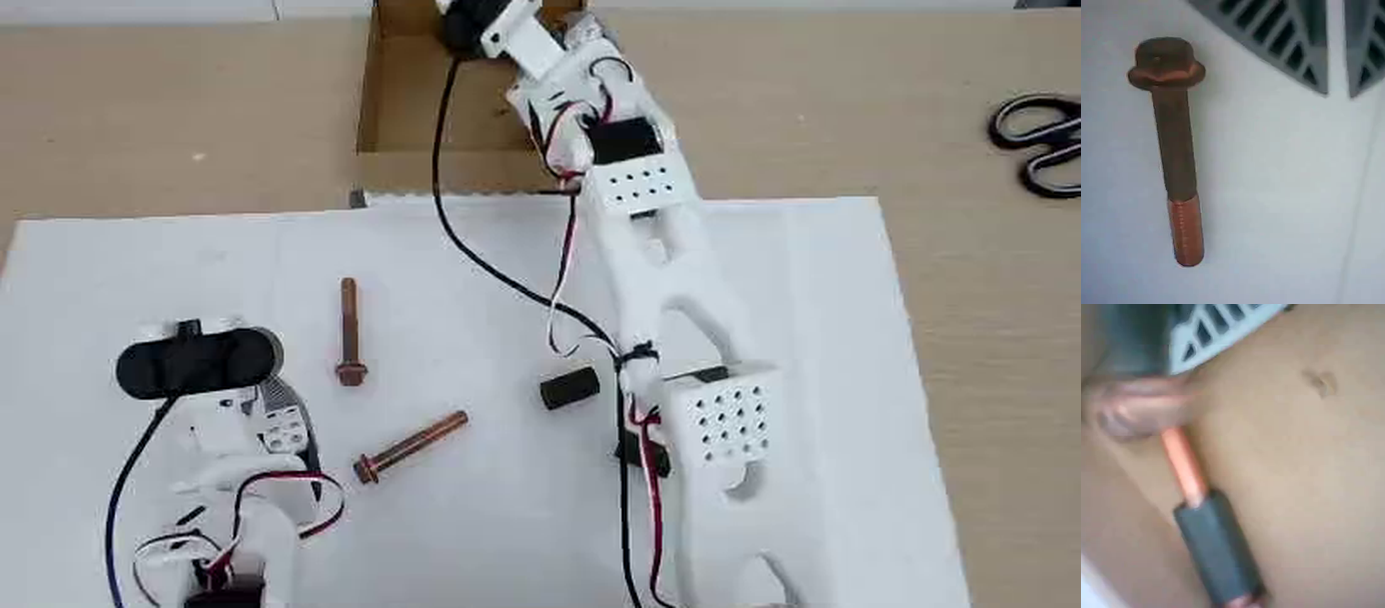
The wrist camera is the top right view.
Less than 30 cm from the camera: is that where the spot at pixel <1120, 66> is? Answer yes or no. Answer: yes
What distance is the spot at pixel <1245, 56> from the camera at (cm)? No need to be exact. Answer: 18 cm
How far are the spot at pixel <1377, 141> and the spot at pixel <1245, 56> from each other (cm)? No need to be exact. Answer: 11 cm
What distance separates the spot at pixel <1370, 158> from the camera (cm)? No need to be exact. Answer: 20 cm
Need depth of the spot at pixel <1087, 24> from the camera. Give it in cm. No need to be exact. Answer: 19 cm
Distance of the spot at pixel <1378, 166> from the lens (cm)? No need to be exact. Answer: 20 cm
Tell me how far into the scene the spot at pixel <1377, 141> sits, measured from the camera. Give it in cm. No need to be exact. Answer: 19 cm
Please compute the straight-line distance between the spot at pixel <1087, 24> and the spot at pixel <1120, 66>. Give it in cm. No need to be exact. Answer: 3 cm
